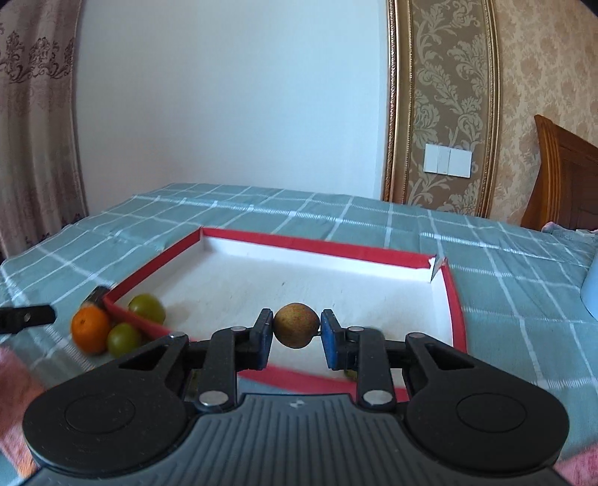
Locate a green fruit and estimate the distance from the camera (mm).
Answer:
(123,338), 179 mm

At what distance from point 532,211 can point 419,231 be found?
72.6 cm

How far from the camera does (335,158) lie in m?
0.838

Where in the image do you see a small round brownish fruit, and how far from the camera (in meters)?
[296, 325], 0.117 meters

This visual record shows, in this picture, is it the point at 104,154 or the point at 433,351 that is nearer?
the point at 433,351

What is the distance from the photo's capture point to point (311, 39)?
681 mm

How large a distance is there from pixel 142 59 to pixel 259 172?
2.059ft

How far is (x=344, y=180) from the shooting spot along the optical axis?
2.833ft

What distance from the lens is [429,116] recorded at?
2.224ft

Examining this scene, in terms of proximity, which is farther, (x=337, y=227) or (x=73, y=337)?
(x=337, y=227)

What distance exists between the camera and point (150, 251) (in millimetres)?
368

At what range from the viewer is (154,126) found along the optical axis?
2.673ft

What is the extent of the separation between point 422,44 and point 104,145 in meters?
1.149

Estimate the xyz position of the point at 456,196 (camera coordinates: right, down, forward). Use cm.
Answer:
(50.8, -16.6, 76.9)

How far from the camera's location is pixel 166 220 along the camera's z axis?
0.481 m

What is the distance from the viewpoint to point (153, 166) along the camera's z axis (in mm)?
876

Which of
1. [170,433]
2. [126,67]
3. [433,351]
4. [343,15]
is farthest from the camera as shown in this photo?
[126,67]

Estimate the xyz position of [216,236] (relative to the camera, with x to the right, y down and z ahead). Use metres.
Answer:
(-0.105, -0.017, 0.358)
